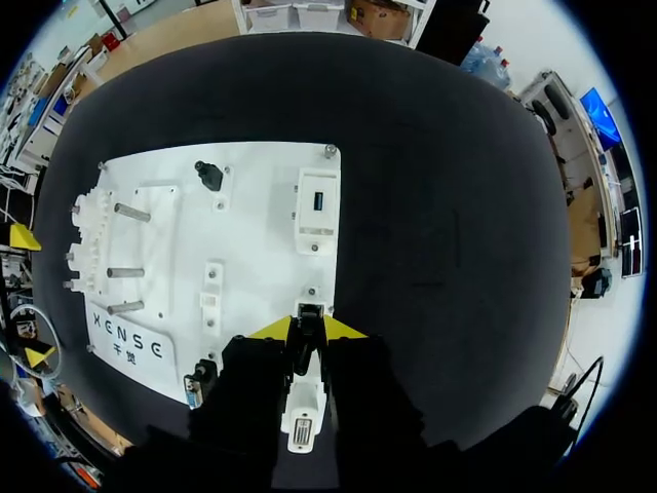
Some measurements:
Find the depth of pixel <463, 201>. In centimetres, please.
The z-distance from the camera to pixel <463, 201> is 18 cm.
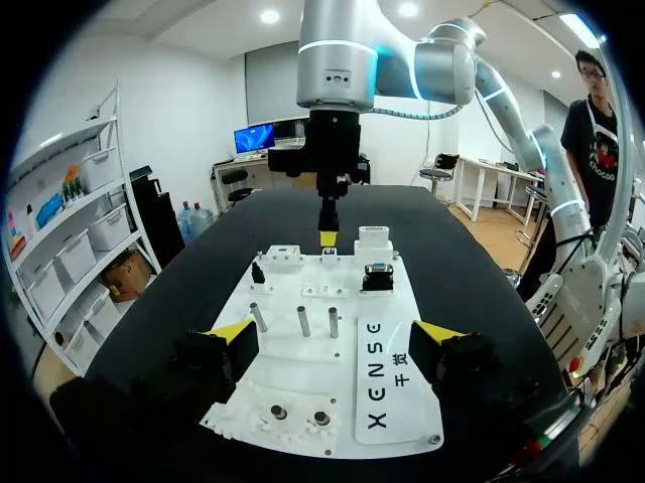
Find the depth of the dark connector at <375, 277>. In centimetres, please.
The z-distance from the camera to the dark connector at <375, 277> is 25 cm.
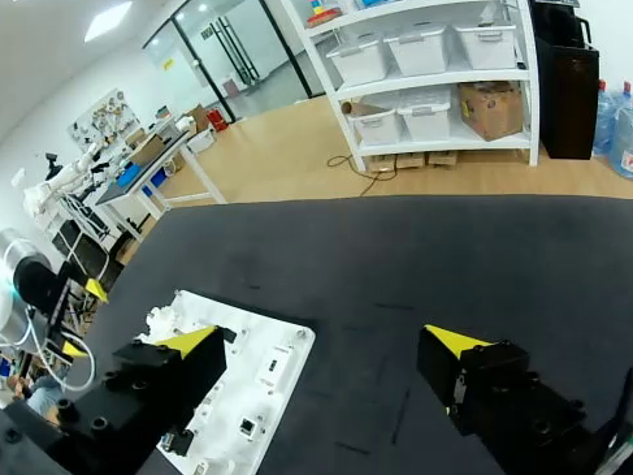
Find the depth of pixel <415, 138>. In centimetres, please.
The z-distance from the camera to pixel <415, 138> is 139 cm.
